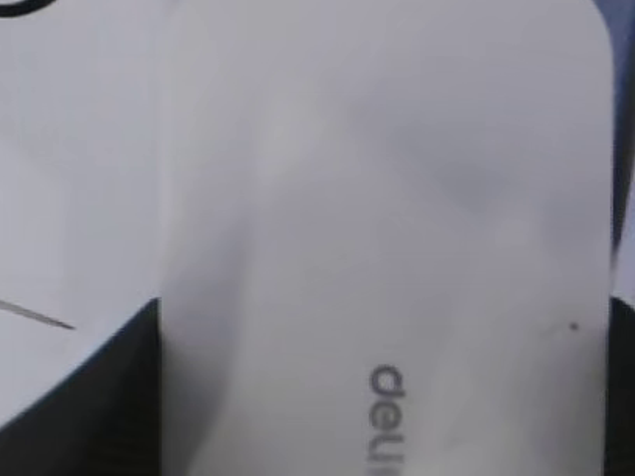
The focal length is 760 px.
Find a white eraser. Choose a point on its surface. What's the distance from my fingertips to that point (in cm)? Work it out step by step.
Where the fingertips would meet: at (382, 346), depth ≈ 12.1 cm
White eraser: at (386, 232), depth ≈ 10.4 cm
Forward = object depth - fingertip depth = 10.4 - 12.1 = -1.7 cm
Right of the fingertips ≈ 0.1 cm
Down from the fingertips ≈ -1.9 cm
Total distance = √(forward² + right² + down²) = √((-1.7)² + 0.1² + (-1.9)²) = 2.6 cm
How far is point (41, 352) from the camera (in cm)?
15.4
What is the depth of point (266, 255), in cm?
10.3
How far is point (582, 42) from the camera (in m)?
0.105
